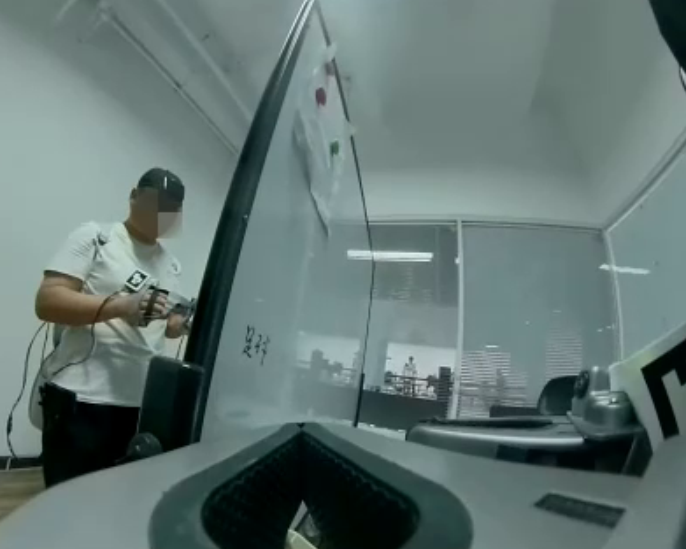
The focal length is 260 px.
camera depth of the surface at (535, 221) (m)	1.9
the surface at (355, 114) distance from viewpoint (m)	2.5
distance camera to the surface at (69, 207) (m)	1.2
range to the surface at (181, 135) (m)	2.1
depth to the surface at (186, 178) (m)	2.2
